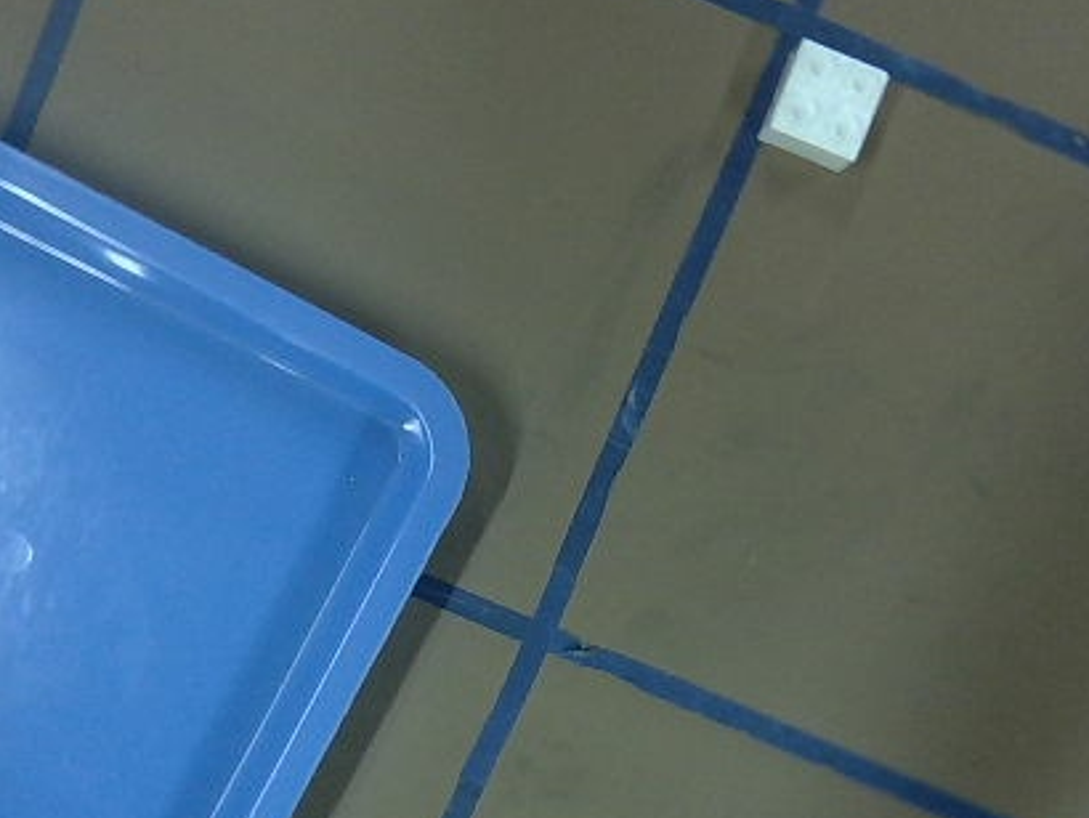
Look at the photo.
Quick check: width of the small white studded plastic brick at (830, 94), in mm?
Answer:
34 mm
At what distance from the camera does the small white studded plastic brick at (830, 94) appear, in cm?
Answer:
42.3 cm
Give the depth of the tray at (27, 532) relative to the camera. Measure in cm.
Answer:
46.1 cm
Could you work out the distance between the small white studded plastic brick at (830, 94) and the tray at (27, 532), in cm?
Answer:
32.7 cm
